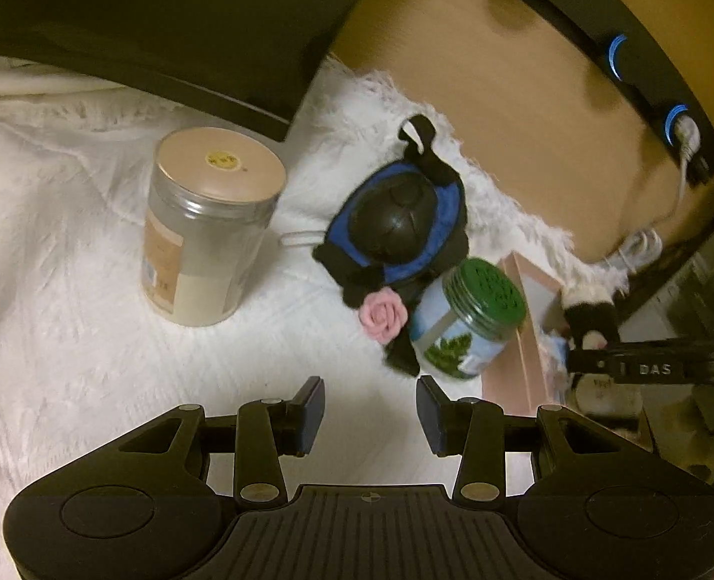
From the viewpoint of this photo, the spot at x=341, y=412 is 22.4 centimetres away.
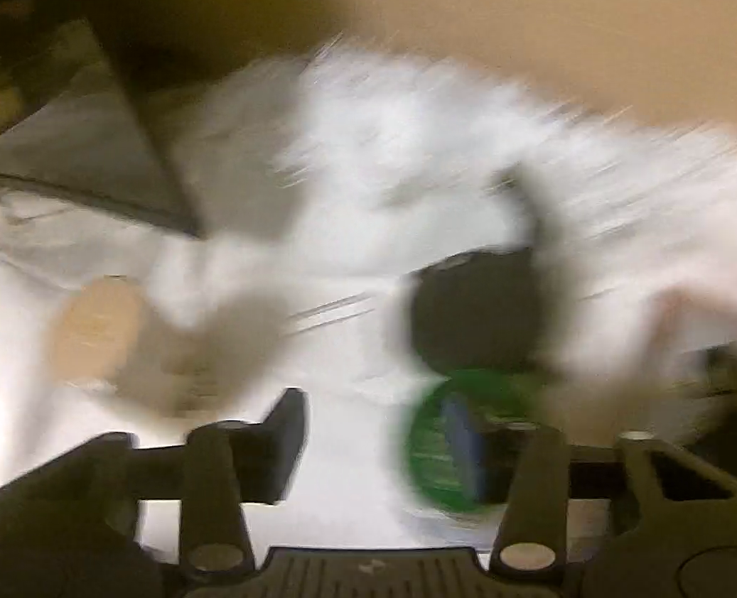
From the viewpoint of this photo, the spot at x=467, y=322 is 25.8 centimetres away.
